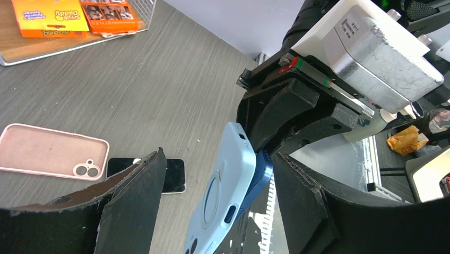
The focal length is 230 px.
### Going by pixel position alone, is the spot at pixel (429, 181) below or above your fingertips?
In the frame, the spot at pixel (429, 181) is below the fingertips.

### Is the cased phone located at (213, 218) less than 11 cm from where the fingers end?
yes

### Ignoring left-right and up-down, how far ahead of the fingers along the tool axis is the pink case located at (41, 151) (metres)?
Around 0.13 m to go.

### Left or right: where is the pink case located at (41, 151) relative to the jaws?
Left.

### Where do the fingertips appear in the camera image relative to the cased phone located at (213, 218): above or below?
In the camera image, the fingertips are above the cased phone located at (213, 218).

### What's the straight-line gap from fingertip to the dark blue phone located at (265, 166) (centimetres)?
My estimate: 5 cm.

